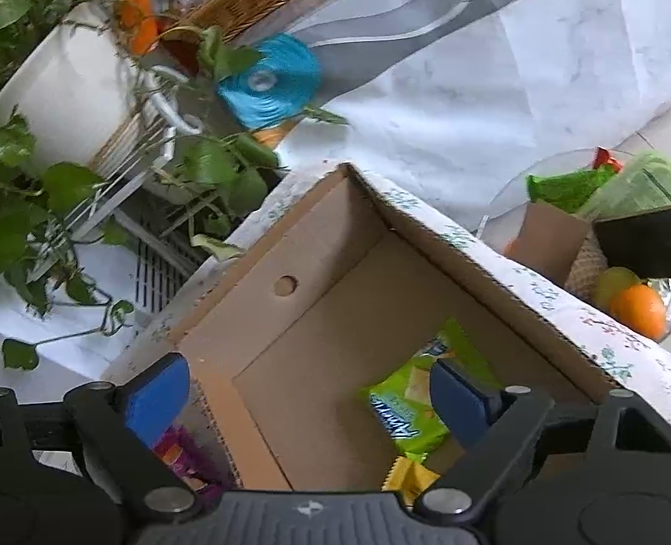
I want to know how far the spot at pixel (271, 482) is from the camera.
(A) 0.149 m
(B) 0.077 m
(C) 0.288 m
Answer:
C
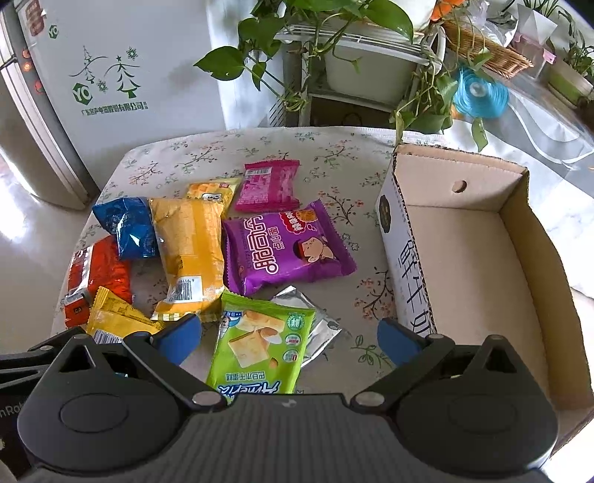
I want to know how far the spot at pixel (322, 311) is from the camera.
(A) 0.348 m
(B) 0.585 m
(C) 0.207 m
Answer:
C
